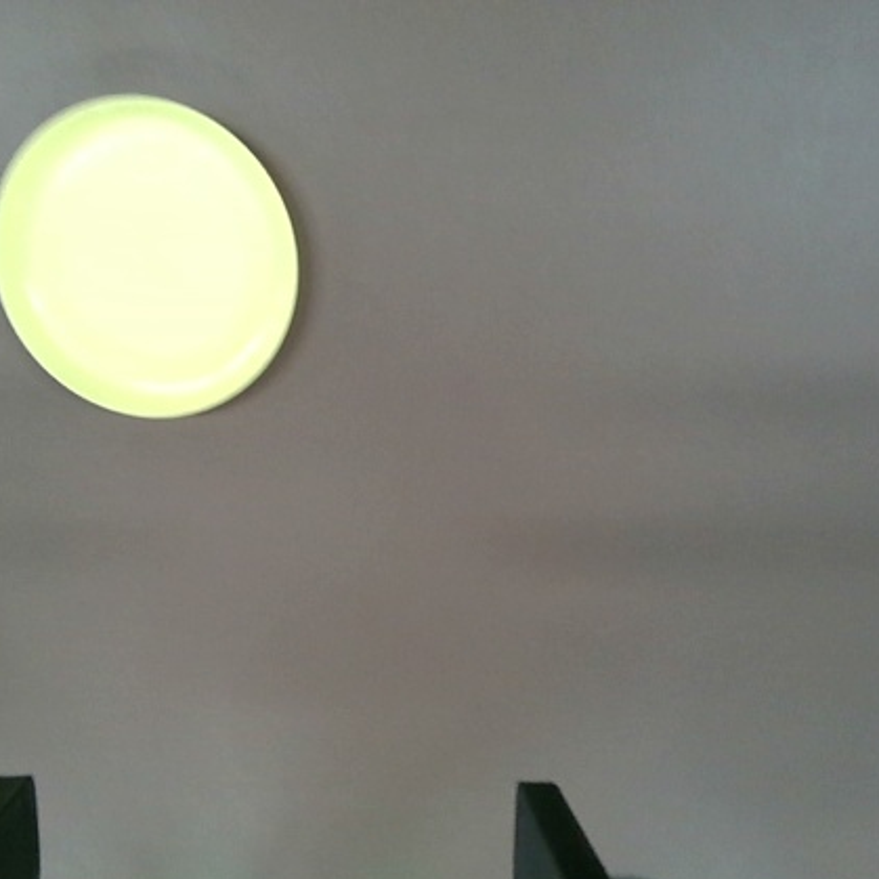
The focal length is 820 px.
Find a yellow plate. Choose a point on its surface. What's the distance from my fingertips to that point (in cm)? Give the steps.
Where the fingertips would meet: at (285, 802), depth ≈ 16.4 cm
Yellow plate: at (139, 231), depth ≈ 49.2 cm
Ahead = object depth - fingertip depth = 49.2 - 16.4 = 32.8 cm
Right of the fingertips ≈ -11.0 cm
Down from the fingertips ≈ -22.7 cm
Distance = sqrt(ahead^2 + right^2 + down^2) = sqrt(32.8^2 + (-11.0)^2 + (-22.7)^2) = 41.4 cm
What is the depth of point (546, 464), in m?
0.532
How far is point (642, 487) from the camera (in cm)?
53.3
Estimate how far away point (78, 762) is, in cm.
64.1
